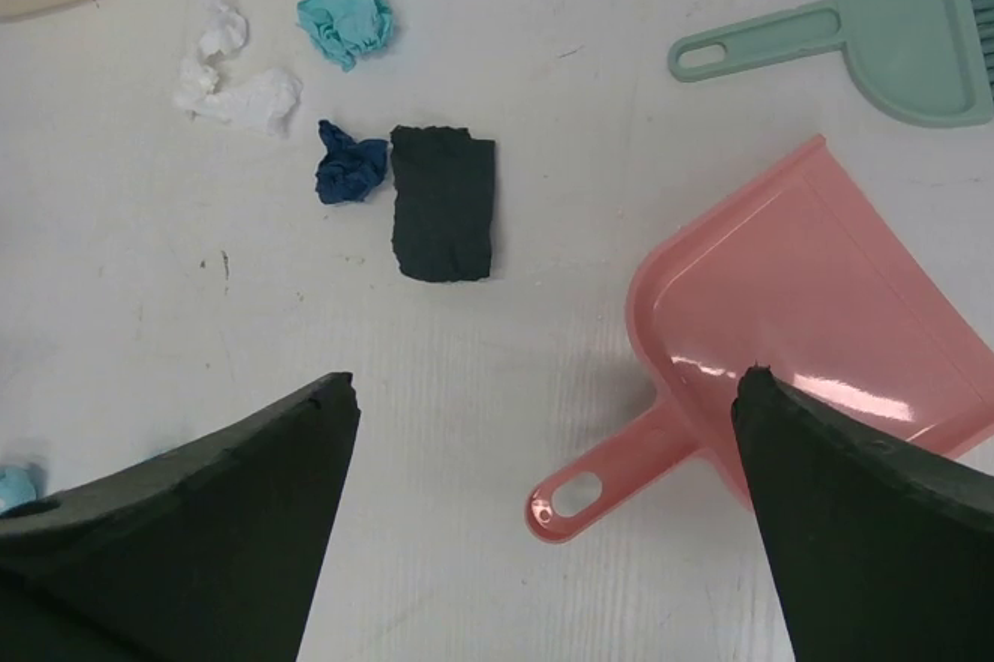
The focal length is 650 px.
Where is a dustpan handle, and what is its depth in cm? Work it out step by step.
Pixel: (611, 473)
Edge pixels: (530, 527), (681, 422)
Size in pixels = √((681 - 530)² + (527 - 422)²) = 184 px
Physical size ≈ 7.8 cm
Distance = focal length × physical size / size in pixels = 650 × 7.8 / 184 = 27.6 cm
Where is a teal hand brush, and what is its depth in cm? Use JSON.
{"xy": [951, 32], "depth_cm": 28.8}
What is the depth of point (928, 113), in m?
0.287
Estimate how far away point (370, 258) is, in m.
0.356
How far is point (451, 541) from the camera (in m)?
0.329
